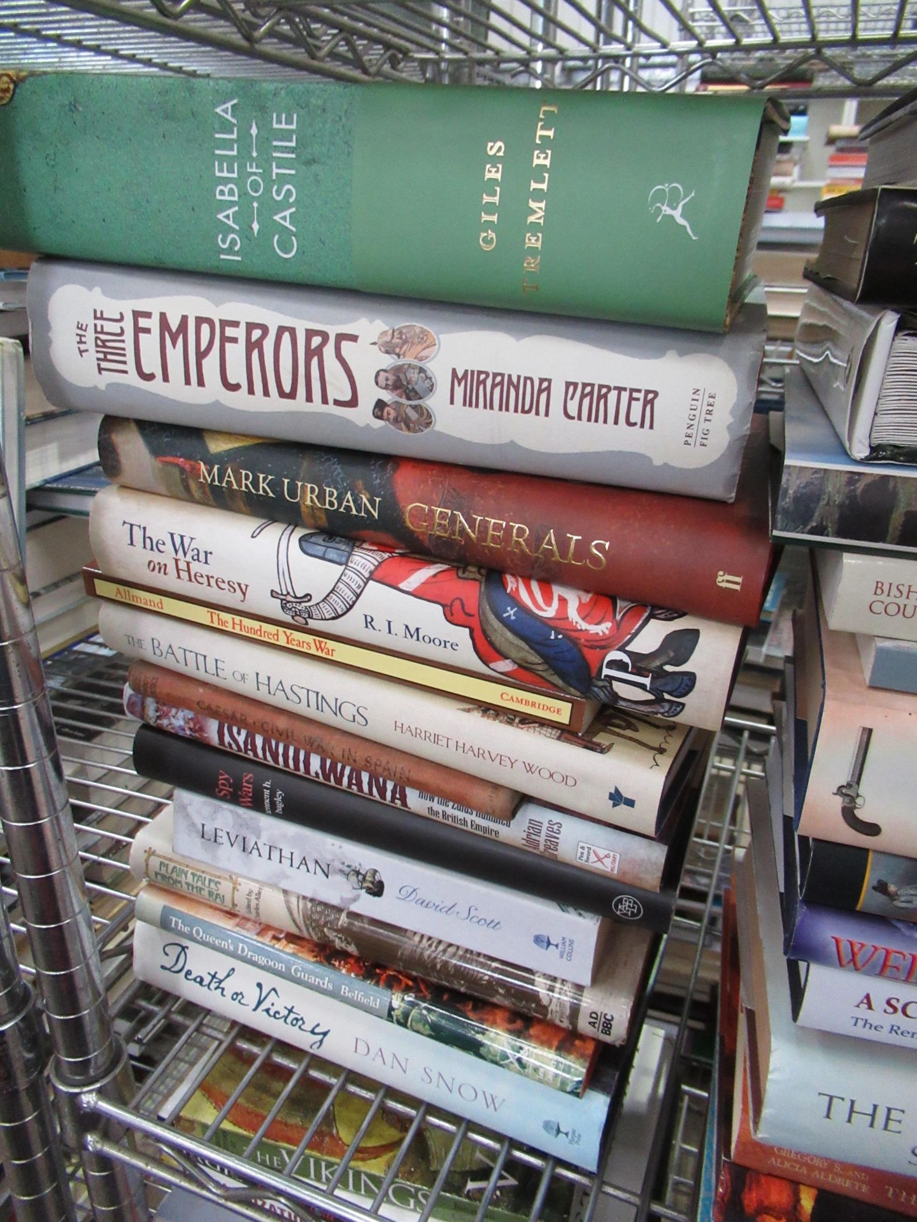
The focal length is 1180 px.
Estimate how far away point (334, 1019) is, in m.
0.483
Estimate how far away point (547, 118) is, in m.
0.356
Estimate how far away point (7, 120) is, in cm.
41.4
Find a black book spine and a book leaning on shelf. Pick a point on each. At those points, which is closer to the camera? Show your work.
Black book spine: pixel (390, 828), depth ~ 46.1 cm
Book leaning on shelf: pixel (476, 512), depth ~ 40.9 cm
Comparison: 40.9 < 46.1
Answer: book leaning on shelf
